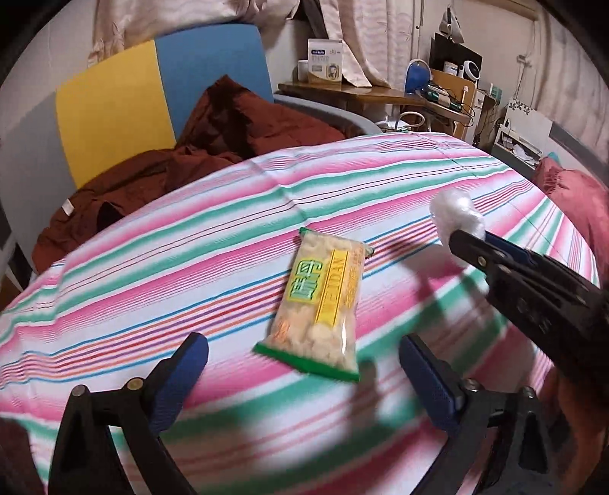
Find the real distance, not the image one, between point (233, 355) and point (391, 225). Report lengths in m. 0.172 m
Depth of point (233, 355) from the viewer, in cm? 13.0 cm
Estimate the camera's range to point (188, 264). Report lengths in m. 0.175 m
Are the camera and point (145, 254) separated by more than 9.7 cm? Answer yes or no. yes
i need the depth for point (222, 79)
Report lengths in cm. 40.7 cm
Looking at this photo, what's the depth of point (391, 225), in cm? 20.6 cm
